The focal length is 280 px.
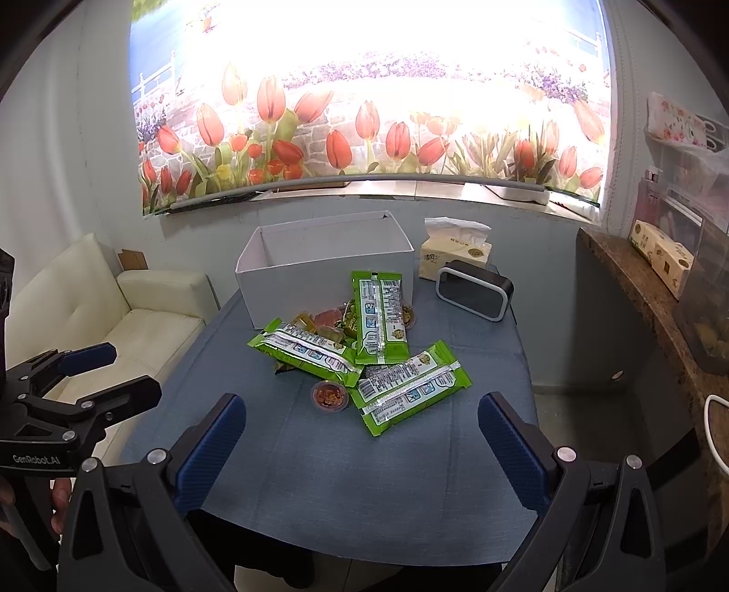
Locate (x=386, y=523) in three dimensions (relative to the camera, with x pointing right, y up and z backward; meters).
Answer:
(0.028, -0.217, -0.231)

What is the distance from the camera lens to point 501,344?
1.359 feet

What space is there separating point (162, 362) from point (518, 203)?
3.952ft

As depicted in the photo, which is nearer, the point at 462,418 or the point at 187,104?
the point at 462,418

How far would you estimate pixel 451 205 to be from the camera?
63.6 centimetres

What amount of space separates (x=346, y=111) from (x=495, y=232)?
18.80 inches

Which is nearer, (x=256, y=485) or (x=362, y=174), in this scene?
(x=256, y=485)

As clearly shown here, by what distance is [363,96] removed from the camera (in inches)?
19.60

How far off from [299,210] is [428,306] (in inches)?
18.33

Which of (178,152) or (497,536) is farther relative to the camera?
(178,152)

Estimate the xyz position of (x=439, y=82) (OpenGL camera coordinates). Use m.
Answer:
(0.179, 0.517, -0.448)

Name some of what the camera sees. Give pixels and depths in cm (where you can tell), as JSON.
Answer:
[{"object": "tulip-print blind", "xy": [364, 119], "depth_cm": 53.5}, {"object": "cluttered stone counter", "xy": [638, 291]}, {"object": "cream sofa", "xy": [114, 313]}]

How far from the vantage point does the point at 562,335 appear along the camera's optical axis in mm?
778

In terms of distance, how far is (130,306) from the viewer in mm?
1075

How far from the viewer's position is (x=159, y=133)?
56.6 cm

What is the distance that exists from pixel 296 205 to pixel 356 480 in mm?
687

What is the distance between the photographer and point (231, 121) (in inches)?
21.72

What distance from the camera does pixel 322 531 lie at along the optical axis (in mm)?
227
